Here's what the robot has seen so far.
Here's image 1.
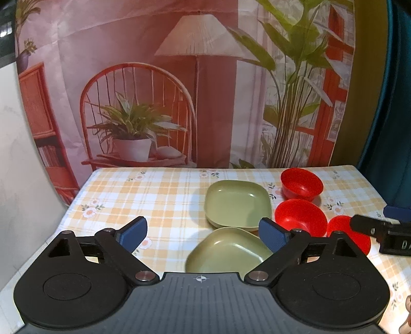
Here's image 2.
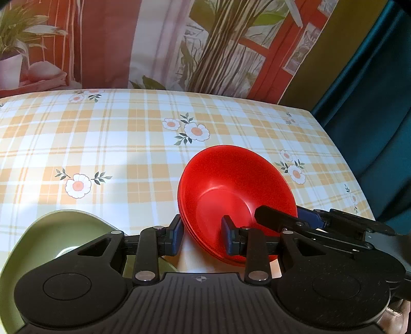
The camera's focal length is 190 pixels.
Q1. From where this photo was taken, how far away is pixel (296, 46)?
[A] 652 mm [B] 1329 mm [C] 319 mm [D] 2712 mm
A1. C

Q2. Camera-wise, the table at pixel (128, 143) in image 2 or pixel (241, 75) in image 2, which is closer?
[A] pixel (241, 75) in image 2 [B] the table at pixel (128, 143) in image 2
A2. B

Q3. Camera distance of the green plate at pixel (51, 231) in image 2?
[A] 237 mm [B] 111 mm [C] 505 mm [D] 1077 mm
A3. B

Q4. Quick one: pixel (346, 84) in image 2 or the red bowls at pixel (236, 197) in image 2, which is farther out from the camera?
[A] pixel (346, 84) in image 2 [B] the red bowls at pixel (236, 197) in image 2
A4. A

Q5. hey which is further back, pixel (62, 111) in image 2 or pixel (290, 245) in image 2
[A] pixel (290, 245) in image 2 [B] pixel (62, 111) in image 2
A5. B

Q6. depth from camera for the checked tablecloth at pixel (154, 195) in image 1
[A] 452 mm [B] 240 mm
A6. A

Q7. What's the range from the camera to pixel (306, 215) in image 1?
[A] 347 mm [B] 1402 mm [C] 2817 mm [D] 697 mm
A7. A

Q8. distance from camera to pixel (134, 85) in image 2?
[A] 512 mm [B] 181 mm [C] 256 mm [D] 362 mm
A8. D

